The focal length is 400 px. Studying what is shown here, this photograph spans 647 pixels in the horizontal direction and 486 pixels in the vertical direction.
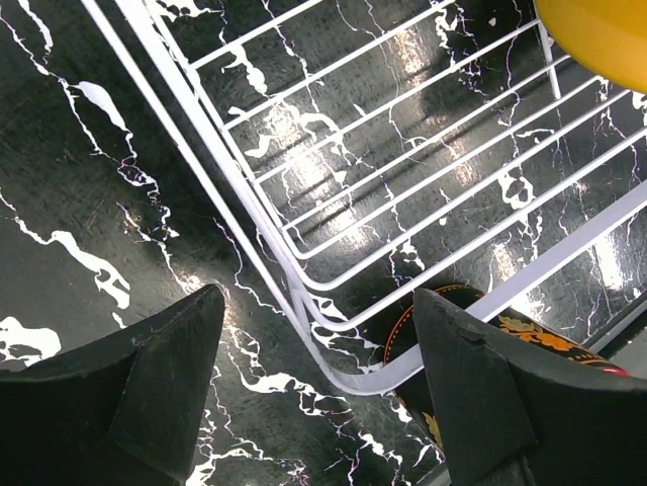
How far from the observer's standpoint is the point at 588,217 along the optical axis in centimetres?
31.5

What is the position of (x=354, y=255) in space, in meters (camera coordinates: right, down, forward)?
(0.019, 0.006, 0.254)

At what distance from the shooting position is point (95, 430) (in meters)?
0.07

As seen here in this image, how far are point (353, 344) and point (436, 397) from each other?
0.504 feet

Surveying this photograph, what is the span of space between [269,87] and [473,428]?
18.4 cm

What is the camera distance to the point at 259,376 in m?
0.26

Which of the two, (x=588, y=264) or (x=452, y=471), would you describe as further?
(x=588, y=264)

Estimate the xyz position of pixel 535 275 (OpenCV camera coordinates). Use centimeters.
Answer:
(8.1, 1.1, 15.1)

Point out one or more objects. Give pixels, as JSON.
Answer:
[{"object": "rack corner wire", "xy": [303, 304]}]

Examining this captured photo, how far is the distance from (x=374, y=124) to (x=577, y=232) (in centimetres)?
12.5

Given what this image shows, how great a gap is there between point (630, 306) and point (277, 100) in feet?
1.23

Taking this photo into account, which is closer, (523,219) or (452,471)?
(452,471)

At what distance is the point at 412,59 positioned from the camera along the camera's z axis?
23.0 cm

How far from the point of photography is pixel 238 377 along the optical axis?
0.25 metres

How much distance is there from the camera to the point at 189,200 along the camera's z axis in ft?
0.69

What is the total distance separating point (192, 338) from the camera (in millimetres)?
114

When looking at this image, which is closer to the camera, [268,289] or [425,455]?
[268,289]

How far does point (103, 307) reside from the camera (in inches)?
8.36
